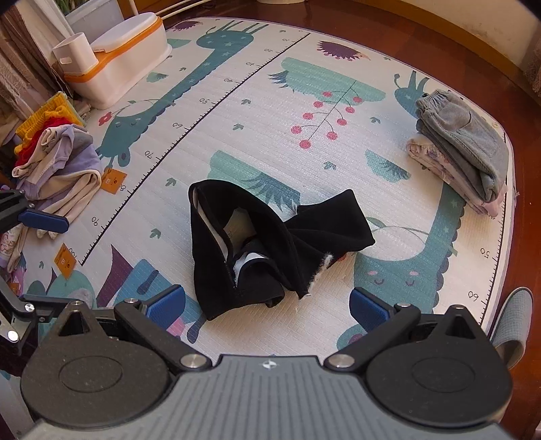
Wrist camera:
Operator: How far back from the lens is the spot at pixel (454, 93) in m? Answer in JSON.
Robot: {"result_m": 0.561}
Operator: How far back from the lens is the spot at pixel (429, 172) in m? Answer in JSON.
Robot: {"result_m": 0.462}
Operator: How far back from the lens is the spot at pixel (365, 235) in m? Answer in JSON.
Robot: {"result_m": 0.378}
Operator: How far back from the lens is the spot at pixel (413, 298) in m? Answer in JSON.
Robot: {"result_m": 0.374}
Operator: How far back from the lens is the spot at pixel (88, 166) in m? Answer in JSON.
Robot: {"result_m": 0.524}
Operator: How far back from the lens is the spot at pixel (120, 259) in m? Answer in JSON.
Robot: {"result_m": 0.452}
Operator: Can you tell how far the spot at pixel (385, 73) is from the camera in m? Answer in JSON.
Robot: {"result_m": 0.601}
